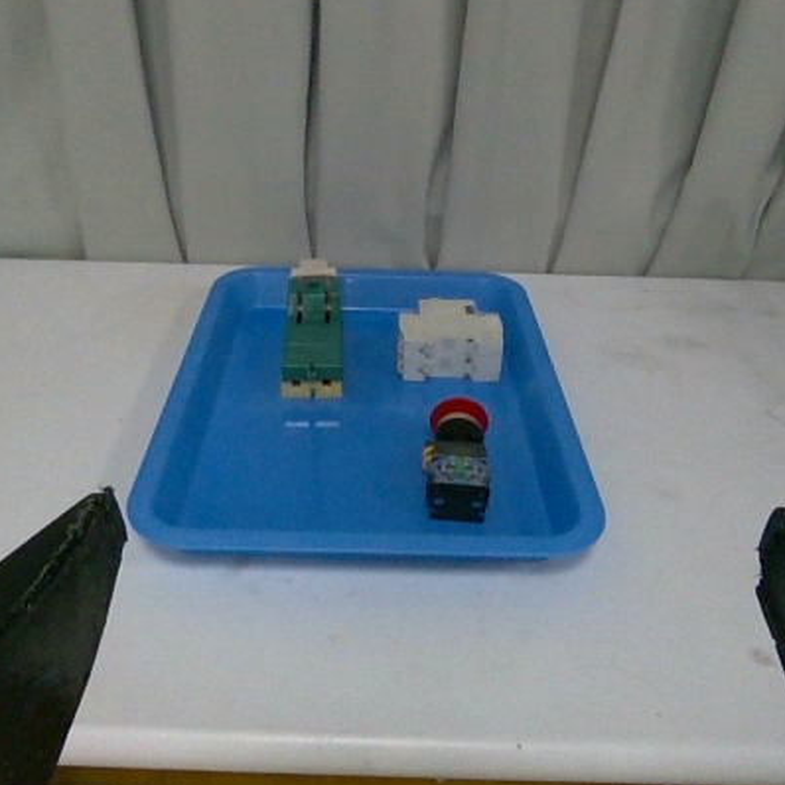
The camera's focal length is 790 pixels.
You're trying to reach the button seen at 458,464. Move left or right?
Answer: Right.
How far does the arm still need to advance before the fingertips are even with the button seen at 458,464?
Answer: About 0.289 metres.
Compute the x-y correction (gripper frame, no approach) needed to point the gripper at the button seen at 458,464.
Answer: 0.051 metres right and 0.231 metres down.
